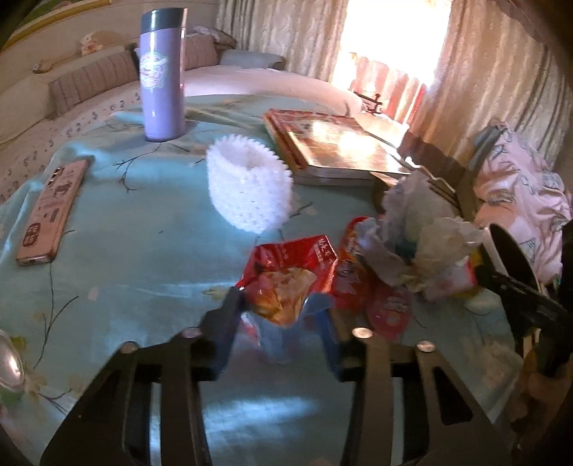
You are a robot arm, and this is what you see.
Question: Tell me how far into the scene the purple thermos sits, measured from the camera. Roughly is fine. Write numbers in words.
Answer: Nineteen centimetres.

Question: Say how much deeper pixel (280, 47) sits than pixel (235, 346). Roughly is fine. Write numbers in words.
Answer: One hundred forty centimetres.

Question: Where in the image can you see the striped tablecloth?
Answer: No striped tablecloth visible.

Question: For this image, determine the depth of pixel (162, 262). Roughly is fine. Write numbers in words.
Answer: Fifteen centimetres.

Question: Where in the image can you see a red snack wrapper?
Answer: (287, 276)

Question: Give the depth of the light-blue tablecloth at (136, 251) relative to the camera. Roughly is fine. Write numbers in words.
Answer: Fifteen centimetres.

